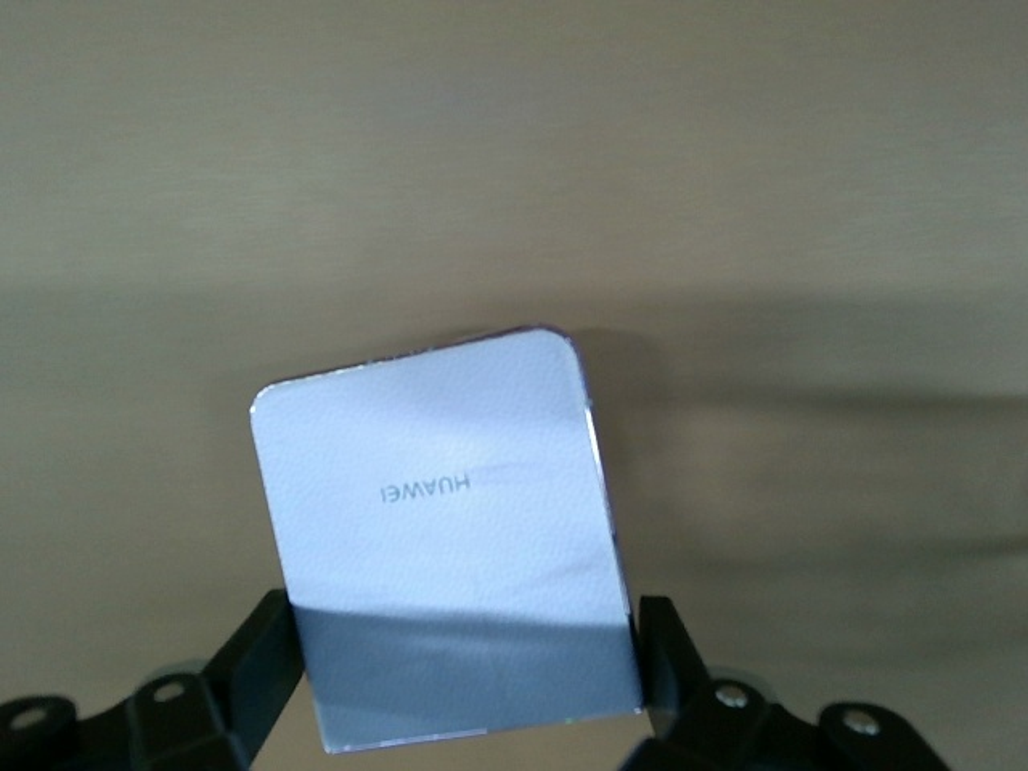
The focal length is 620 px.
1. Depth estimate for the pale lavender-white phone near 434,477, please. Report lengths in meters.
The pale lavender-white phone near 434,477 sits about 0.133 m away.
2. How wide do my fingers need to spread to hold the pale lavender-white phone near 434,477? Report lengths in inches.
I'd put it at 2.9 in.
